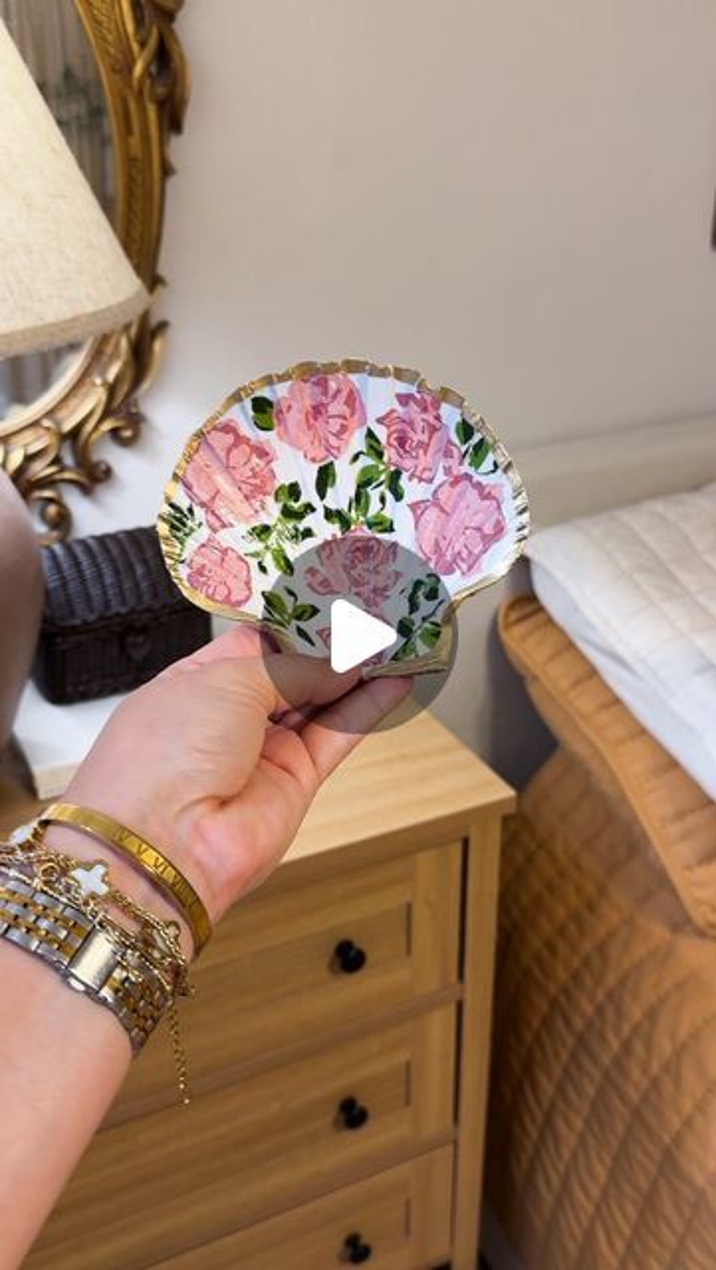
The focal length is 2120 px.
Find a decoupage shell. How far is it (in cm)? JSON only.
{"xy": [338, 483], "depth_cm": 74.5}
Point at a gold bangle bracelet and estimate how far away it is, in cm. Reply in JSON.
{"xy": [139, 858], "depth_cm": 64.9}
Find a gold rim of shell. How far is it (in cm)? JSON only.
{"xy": [375, 374], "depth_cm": 72.4}
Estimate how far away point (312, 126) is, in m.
0.93
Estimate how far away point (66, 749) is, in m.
0.87
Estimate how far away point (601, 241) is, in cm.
103.9
